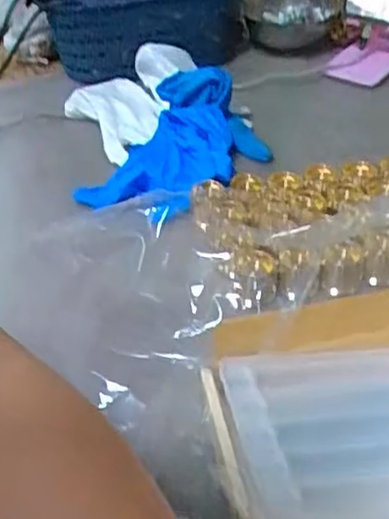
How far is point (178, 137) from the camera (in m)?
0.561
